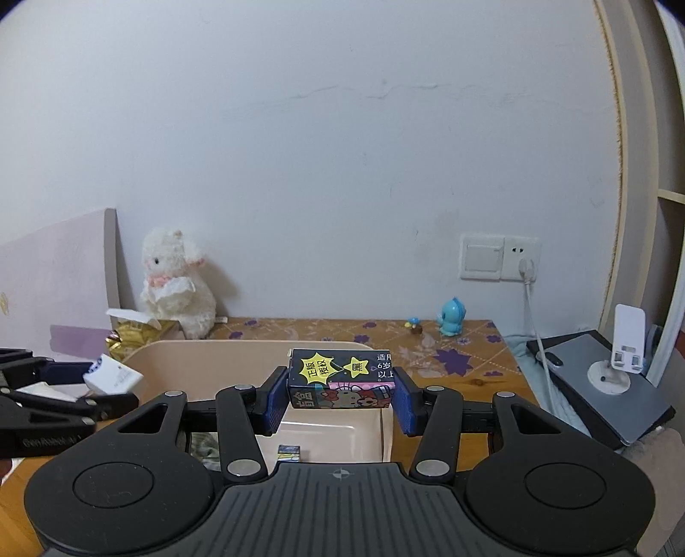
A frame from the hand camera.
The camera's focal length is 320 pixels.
What is the real-world size of the dark Hello Kitty box located at (341, 381) at its longest?
A: 2.5cm
B: 4.3cm
Answer: B
nearer the camera? the small dark box located at (289, 454) or the white box located at (114, 377)
A: the white box
B: the small dark box
Answer: A
What depth does the camera see the dark Hello Kitty box located at (341, 381) at?
A: 5.9cm
B: 12.7cm
C: 4.1cm
D: 8.7cm
Answer: B
Between the laptop located at (584, 363) and the bin located at (257, 354), which is further from where the shot was taken?
A: the bin
B: the laptop
Answer: B
